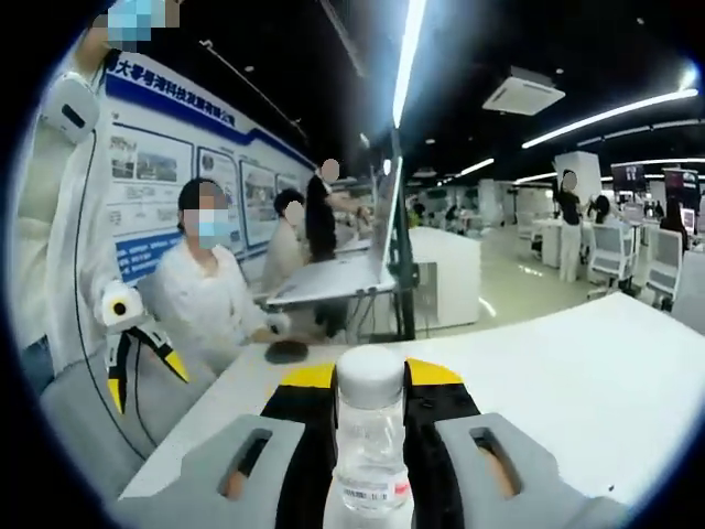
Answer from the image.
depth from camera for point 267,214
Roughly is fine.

312 cm

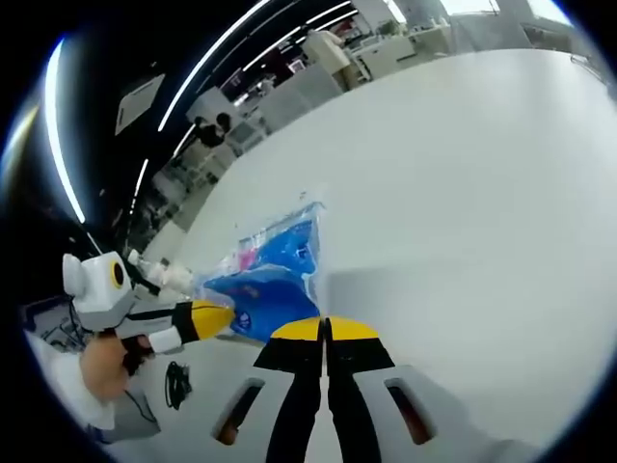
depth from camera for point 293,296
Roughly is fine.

13 cm

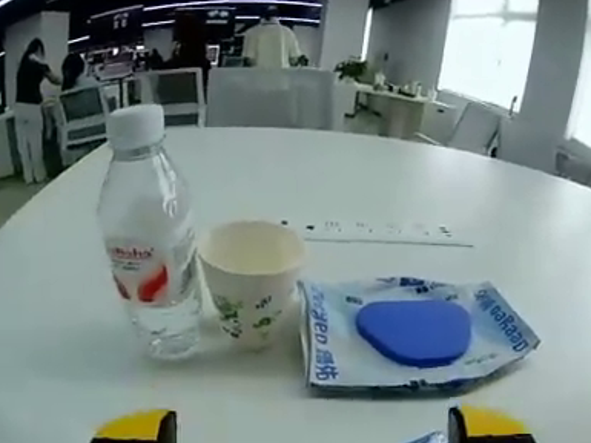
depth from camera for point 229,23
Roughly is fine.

287 cm

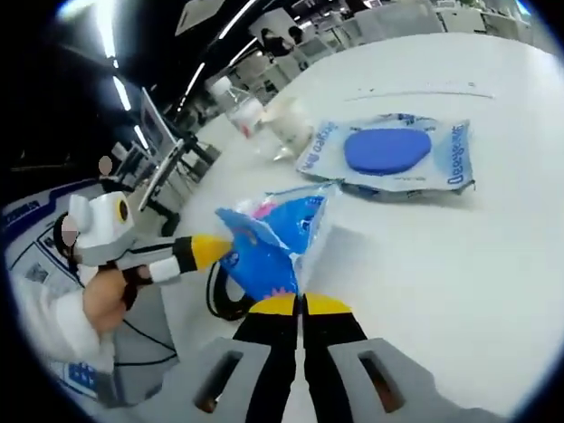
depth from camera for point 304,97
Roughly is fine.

48 cm

